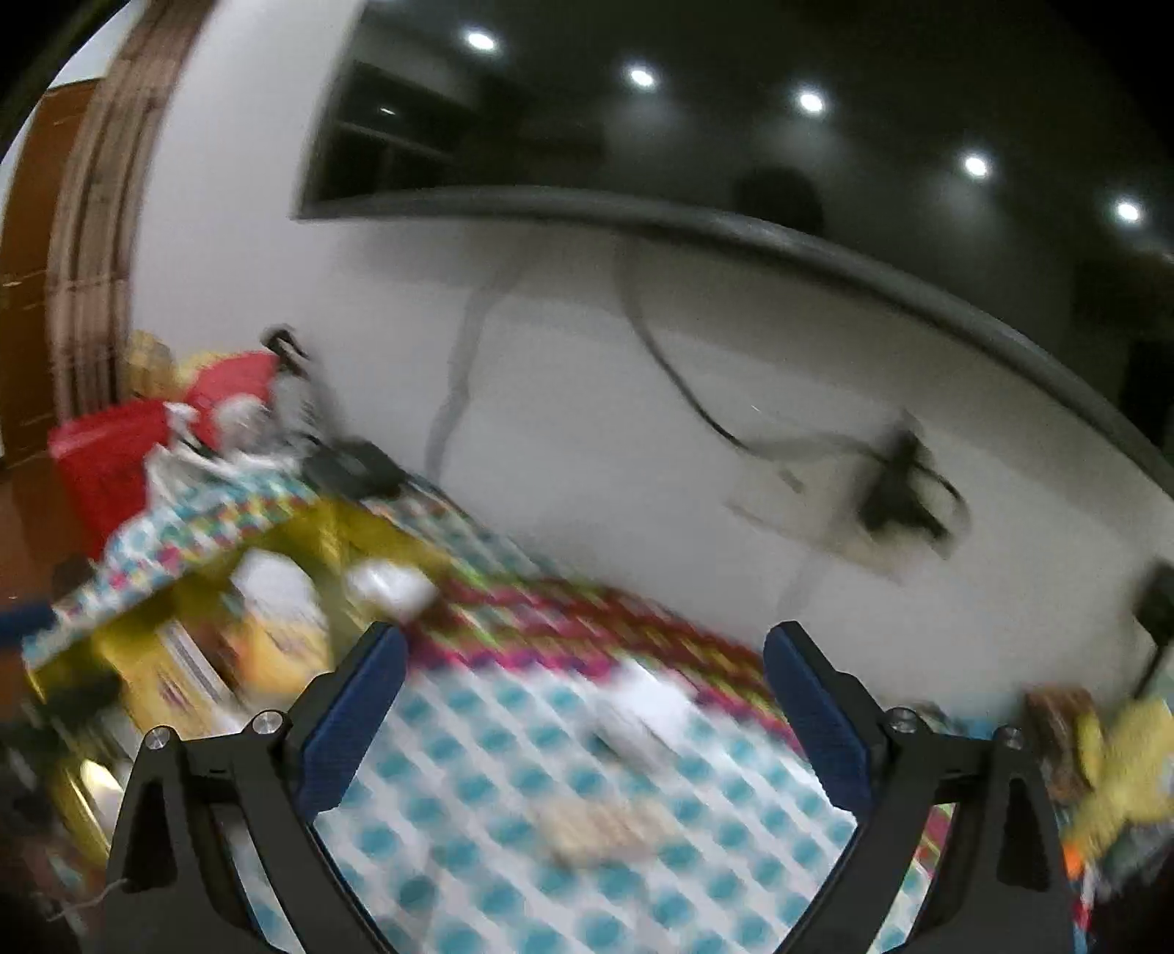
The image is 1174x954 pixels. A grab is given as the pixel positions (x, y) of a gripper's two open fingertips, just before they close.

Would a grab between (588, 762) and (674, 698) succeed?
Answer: Yes

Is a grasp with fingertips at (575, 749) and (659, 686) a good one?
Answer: Yes

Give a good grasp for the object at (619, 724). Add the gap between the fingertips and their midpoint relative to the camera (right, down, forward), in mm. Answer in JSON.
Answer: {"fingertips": [[583, 702], [689, 752]], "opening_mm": 78, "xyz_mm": [32, 148, 262]}

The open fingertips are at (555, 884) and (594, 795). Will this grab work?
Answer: Yes

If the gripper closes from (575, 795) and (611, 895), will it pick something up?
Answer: Yes

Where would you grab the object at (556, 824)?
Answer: [[593, 889], [600, 801]]

